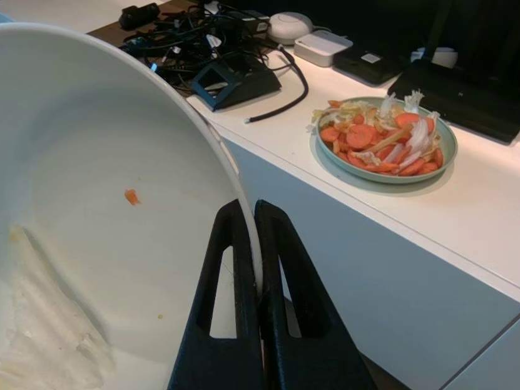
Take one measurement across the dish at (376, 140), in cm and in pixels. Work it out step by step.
Actual span ≈ 19.6 cm
Endpoints: (319, 145), (453, 134)
Apparent span = √((453 - 319)² + (145 - 134)²) = 134 px
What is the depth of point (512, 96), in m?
0.639
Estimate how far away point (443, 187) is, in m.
0.541
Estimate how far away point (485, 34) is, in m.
0.636
